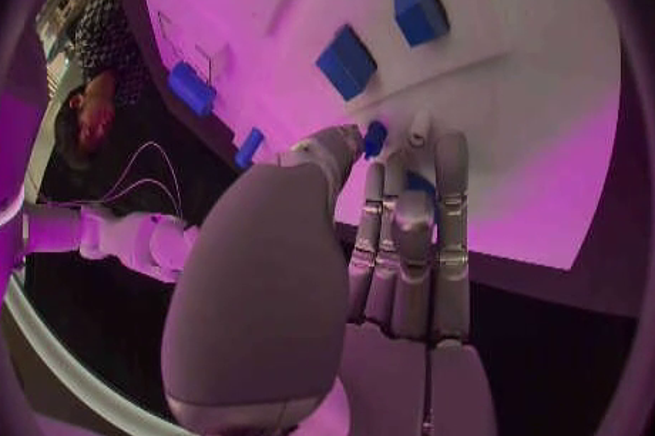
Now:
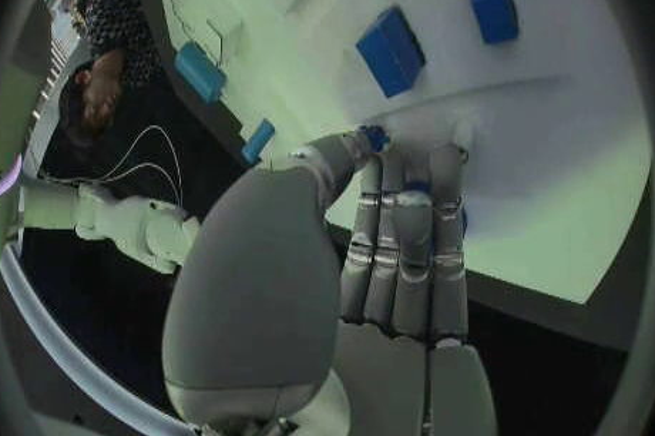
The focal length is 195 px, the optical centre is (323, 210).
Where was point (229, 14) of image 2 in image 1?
[215, 39]
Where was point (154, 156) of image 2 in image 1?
[152, 171]
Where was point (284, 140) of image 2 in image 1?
[273, 144]
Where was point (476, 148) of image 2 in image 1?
[432, 132]
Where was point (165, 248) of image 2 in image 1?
[169, 258]
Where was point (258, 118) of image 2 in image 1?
[248, 127]
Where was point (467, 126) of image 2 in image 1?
[424, 113]
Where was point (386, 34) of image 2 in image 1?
[337, 52]
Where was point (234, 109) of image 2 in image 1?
[226, 120]
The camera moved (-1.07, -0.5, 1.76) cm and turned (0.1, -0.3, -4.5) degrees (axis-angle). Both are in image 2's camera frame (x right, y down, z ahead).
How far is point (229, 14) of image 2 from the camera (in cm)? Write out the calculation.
Match in image 1: (215, 39)
Lens distortion: too large to triangulate
Estimated depth ≈ 10.5 cm
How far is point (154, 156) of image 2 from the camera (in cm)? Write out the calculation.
Match in image 1: (152, 171)
Lens distortion: too large to triangulate
Estimated depth ≈ 54.7 cm
